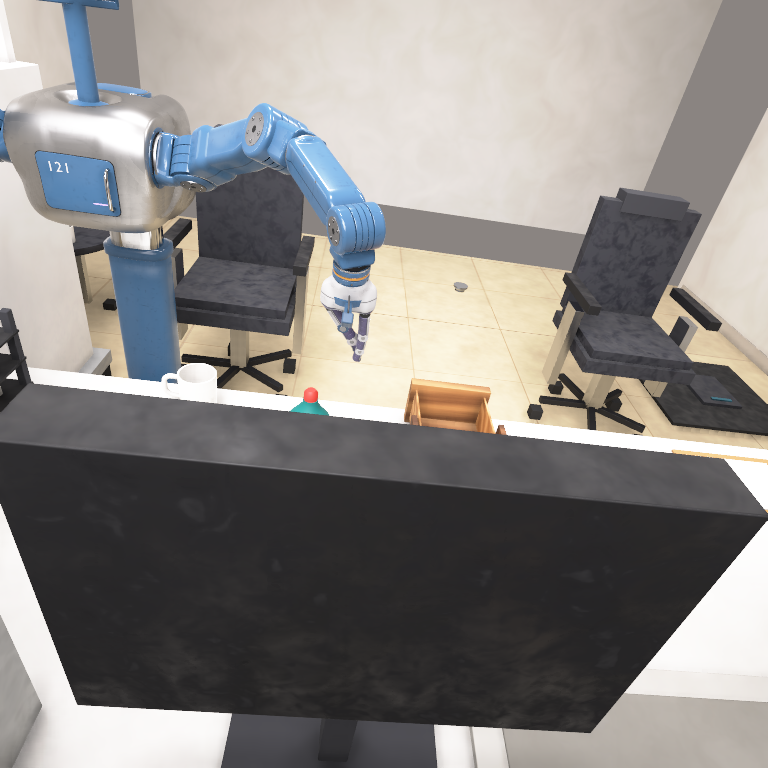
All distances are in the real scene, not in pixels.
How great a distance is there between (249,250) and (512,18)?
364.2 centimetres

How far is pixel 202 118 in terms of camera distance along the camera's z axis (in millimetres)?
4805

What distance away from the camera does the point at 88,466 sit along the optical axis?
32.9 cm

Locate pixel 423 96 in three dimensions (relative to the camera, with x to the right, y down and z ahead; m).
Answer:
(0.355, -2.586, 4.725)

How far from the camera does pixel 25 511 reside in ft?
1.151

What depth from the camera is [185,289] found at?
206.2cm

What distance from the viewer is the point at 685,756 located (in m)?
0.694

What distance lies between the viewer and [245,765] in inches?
24.35

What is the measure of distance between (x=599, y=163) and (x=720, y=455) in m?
4.604

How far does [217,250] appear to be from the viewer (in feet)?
7.613

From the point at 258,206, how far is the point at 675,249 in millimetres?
1840

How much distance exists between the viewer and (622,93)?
4731 mm

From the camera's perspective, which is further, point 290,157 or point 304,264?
point 304,264

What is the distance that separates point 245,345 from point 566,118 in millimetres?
4096

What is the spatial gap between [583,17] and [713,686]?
519.3 cm

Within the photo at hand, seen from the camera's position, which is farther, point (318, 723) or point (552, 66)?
point (552, 66)

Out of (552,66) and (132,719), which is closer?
(132,719)

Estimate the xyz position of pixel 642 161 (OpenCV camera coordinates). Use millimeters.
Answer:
(2491, -2145, 5063)

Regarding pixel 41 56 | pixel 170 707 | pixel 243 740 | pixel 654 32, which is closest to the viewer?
pixel 170 707

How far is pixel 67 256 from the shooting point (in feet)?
6.438

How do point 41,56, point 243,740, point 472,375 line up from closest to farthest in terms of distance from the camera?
point 243,740
point 472,375
point 41,56

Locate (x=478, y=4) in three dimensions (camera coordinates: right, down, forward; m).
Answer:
(0.782, -3.142, 4.348)

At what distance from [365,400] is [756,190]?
3254mm
